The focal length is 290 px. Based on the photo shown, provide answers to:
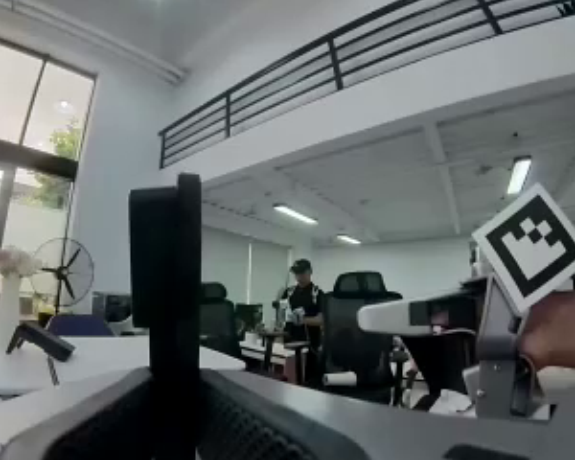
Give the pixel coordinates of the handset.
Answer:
(163, 353)

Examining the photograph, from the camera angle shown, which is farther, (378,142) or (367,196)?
(367,196)

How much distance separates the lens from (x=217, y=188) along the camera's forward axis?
178.33 inches

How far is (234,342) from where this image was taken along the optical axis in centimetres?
211.1

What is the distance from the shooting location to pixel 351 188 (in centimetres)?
448.5

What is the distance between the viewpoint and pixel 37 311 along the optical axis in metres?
2.556

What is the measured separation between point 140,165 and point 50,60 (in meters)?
2.428

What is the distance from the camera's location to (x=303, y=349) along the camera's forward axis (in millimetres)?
1776

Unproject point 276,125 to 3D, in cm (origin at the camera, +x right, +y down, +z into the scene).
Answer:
(-7.3, -111.8, 309.1)

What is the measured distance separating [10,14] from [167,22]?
2.629 meters

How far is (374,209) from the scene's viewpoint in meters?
5.382

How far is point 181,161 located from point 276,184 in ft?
4.609

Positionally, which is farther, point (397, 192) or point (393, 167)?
point (397, 192)

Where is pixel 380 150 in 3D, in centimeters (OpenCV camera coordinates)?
(107.1, -87.5, 337.8)

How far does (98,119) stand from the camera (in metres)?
3.641

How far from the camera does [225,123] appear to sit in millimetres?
3687

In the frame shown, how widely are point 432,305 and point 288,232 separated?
7121 millimetres
